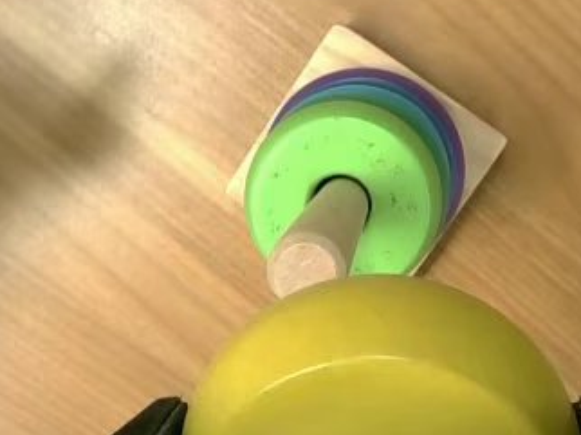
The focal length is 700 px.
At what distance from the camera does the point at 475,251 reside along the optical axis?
30.0 centimetres

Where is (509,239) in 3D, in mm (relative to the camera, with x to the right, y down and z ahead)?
(95, 9, 297)

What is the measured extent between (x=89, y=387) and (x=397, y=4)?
22.2cm

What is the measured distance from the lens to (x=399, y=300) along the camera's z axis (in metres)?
0.085

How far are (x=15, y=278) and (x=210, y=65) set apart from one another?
132 millimetres

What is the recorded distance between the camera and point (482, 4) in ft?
0.919

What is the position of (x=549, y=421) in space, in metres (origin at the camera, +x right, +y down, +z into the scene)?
(0.030, 0.024, 0.079)

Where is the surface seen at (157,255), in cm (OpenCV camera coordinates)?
(-5.8, 1.6, 32.2)

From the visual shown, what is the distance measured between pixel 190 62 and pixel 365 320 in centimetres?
24.1

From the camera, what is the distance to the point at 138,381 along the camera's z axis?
33.5cm

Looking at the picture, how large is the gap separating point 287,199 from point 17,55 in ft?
0.612

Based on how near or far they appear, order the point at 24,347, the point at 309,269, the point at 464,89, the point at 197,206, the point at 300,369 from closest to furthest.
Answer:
the point at 300,369 < the point at 309,269 < the point at 464,89 < the point at 197,206 < the point at 24,347

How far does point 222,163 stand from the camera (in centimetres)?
31.0

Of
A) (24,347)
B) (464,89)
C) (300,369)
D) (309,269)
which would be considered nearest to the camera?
(300,369)

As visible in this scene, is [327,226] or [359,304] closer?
[359,304]

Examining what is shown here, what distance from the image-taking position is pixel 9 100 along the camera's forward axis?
0.319 m

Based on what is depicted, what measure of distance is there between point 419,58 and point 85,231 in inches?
6.52

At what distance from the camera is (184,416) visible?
95 mm

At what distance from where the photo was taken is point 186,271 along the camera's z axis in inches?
12.67

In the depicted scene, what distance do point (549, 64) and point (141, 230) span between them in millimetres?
191

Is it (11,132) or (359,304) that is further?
(11,132)

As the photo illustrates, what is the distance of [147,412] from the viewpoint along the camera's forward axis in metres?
0.090

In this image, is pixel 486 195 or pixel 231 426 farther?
pixel 486 195
